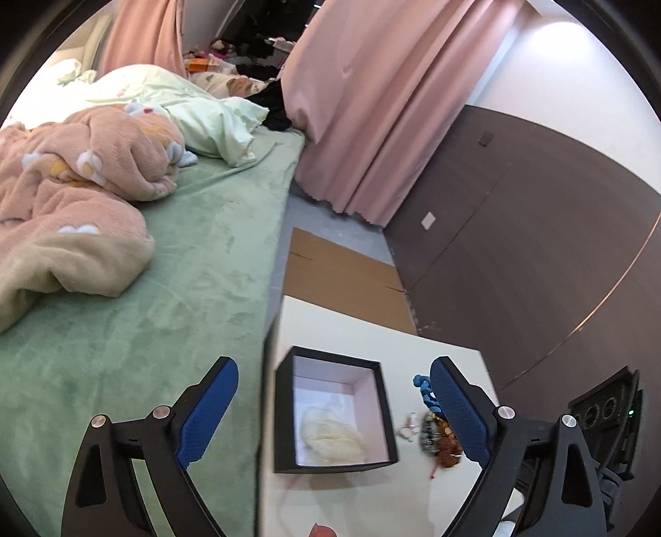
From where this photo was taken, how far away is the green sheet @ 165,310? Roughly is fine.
24 cm.

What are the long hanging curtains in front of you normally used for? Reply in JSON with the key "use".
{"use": "blocking light and giving privacy"}

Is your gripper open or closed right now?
It is open.

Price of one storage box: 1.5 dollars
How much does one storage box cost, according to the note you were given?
One storage box costs 1.5 dollars.

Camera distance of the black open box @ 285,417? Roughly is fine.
19 cm.

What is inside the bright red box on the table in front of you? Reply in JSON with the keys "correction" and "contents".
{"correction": "the box is not red; it is black on the outside with a pale interior", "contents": "a pale, cream-coloured soft-looking item"}

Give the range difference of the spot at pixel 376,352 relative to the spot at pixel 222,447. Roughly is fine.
18 cm.

